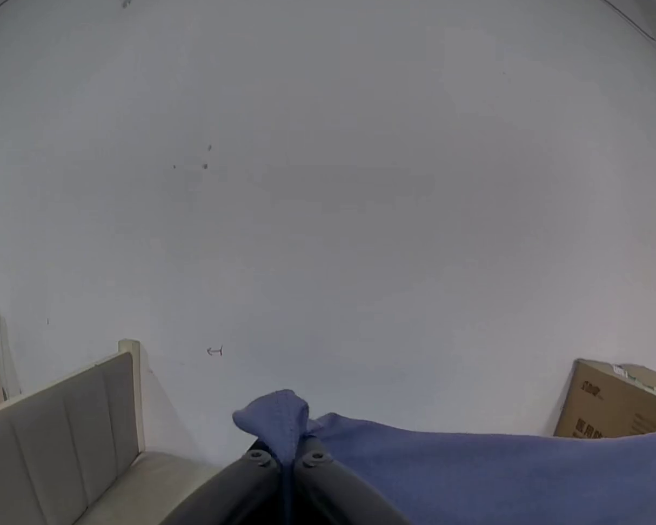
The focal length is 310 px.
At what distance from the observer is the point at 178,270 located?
809 millimetres

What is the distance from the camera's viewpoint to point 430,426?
81.6cm

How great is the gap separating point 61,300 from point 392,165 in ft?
3.83

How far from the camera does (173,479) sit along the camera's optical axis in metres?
0.66

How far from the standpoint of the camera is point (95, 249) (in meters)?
0.80

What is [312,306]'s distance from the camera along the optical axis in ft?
2.68

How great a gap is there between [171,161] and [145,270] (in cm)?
33.7

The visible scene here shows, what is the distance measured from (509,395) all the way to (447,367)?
0.27m

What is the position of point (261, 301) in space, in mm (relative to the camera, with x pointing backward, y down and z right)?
(-813, 105, -179)

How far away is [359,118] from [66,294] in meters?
1.11

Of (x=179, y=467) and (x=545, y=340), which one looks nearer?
(x=179, y=467)

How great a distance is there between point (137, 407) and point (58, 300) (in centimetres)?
48.8

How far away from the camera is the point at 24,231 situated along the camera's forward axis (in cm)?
78.8

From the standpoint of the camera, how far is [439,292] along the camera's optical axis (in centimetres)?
82.5

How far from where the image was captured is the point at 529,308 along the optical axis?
833mm

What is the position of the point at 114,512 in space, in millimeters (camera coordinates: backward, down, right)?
(-454, 616, -523)

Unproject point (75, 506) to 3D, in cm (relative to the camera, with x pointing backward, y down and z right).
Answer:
(-38.6, 56.6, -59.0)

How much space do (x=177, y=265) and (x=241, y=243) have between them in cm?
20.4

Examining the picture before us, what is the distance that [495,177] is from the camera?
2.749 feet

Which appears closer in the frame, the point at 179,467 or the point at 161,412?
the point at 179,467
